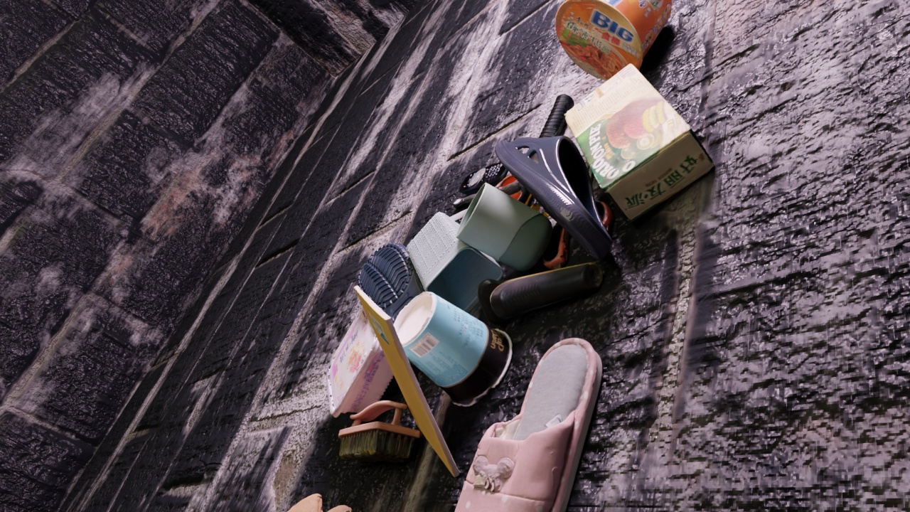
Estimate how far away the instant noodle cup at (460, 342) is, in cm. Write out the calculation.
Opposite edges: (410, 301), (496, 386)
Real span: about 14.8 cm
Span in pixels = sqrt((496 - 410)^2 + (386 - 301)^2) = 121 px
Focal length: about 650 px
Depth = focal length * real span / span in pixels = 650 * 14.8 / 121 = 79.5 cm
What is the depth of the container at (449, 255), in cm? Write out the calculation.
Opposite edges: (410, 241), (477, 303)
Real span: about 13.1 cm
Span in pixels = sqrt((477 - 410)^2 + (303 - 241)^2) = 91 px
Depth = focal length * real span / span in pixels = 650 * 13.1 / 91 = 93.6 cm
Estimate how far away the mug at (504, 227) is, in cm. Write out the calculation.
Opposite edges: (468, 207), (544, 251)
Real span: about 11.7 cm
Span in pixels = sqrt((544 - 468)^2 + (251 - 207)^2) = 88 px
Depth = focal length * real span / span in pixels = 650 * 11.7 / 88 = 86.4 cm
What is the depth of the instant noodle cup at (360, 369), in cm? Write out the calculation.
Opposite edges: (361, 308), (361, 411)
Real span: about 15.5 cm
Span in pixels = 411 - 308 = 103 px
Depth = focal length * real span / span in pixels = 650 * 15.5 / 103 = 97.8 cm
